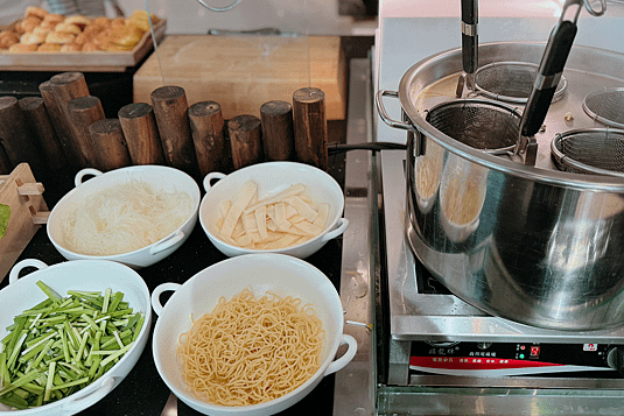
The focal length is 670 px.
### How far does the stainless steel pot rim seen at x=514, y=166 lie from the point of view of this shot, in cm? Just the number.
68.4

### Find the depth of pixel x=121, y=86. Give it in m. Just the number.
1.329

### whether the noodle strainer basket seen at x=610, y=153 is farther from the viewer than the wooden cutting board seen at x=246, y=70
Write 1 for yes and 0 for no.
0

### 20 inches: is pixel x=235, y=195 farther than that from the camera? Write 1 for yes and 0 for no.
1

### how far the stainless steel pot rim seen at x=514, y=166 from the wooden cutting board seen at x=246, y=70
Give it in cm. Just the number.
70.6

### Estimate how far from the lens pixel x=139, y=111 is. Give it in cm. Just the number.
114.7

